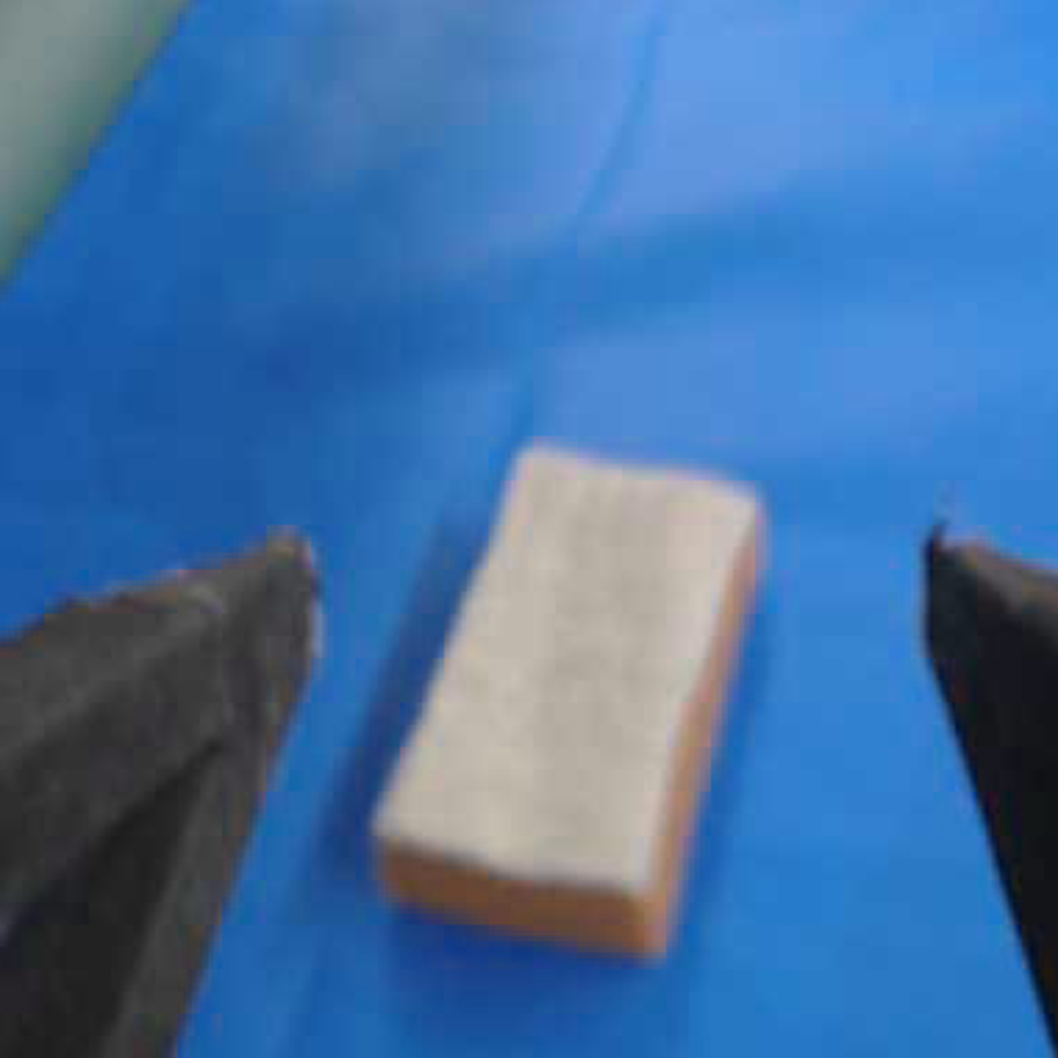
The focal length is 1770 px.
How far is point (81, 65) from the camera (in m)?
0.544
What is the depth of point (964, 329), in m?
0.446
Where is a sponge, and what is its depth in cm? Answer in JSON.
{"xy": [576, 690], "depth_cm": 33.9}
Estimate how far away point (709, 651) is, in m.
0.346
